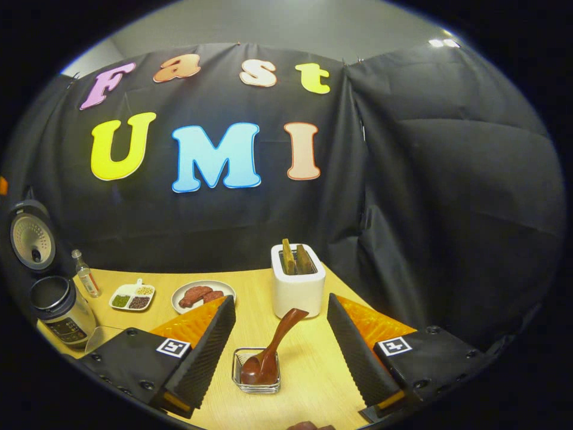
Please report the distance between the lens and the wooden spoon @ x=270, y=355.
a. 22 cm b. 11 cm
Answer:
a
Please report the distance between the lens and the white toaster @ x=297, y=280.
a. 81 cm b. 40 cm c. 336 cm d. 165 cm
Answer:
b
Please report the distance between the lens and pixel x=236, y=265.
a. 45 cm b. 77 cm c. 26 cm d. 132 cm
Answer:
b
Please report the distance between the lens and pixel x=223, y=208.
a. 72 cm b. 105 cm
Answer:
a
